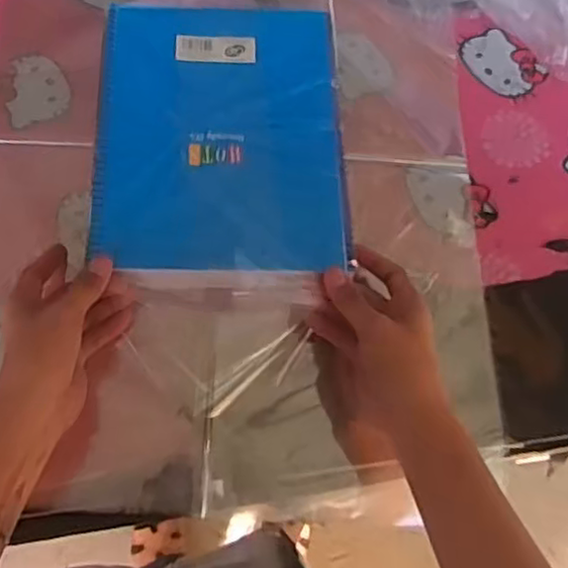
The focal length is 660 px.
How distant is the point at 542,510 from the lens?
1574mm

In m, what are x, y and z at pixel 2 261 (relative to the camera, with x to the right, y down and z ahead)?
(-0.240, -0.022, 0.541)

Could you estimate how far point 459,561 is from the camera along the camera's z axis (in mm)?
462

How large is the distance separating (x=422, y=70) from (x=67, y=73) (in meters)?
0.357

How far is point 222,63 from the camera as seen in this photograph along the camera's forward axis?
56.2 cm

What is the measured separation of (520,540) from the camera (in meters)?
0.447

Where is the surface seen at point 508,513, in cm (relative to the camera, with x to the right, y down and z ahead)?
(13.1, 13.1, 45.1)

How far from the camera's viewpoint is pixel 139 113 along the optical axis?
532 mm

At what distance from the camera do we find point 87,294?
0.467 m

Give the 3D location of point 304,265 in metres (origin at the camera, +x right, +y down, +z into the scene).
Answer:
(0.012, -0.019, 0.519)

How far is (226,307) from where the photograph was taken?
20.49 inches

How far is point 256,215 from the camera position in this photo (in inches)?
20.72

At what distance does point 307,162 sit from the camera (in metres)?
0.542
